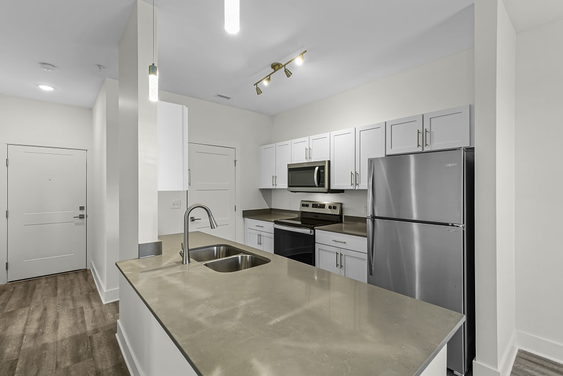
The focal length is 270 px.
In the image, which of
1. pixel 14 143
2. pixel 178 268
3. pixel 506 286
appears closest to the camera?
pixel 178 268

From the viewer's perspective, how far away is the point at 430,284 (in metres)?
2.07

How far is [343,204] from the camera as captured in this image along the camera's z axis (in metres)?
3.75

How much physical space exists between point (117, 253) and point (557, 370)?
432 cm

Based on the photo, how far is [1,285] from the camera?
3721 mm

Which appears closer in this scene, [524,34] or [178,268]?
[178,268]

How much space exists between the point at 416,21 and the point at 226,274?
2.35 meters

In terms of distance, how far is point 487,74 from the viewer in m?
1.83

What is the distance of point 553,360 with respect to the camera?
2121 mm

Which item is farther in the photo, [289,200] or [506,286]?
[289,200]

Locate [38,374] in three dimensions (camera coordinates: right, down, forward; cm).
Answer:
(-176, 135, 196)

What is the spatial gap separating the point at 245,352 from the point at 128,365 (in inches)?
69.9

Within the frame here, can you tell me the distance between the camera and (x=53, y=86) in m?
3.46

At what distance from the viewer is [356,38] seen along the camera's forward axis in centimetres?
238

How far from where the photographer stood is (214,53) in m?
2.65

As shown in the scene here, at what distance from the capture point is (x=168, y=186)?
2.34m

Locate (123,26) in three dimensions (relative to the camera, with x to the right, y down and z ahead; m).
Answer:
(-1.30, -1.32, 2.22)

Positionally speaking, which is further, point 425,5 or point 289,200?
point 289,200

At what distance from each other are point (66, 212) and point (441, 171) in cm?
509

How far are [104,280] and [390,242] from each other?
3293 mm

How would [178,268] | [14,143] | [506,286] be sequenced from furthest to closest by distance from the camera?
[14,143] > [506,286] > [178,268]

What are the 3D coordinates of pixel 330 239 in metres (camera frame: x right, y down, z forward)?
(0.57, 0.60, 3.15)

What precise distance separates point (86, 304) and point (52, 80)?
8.83 ft
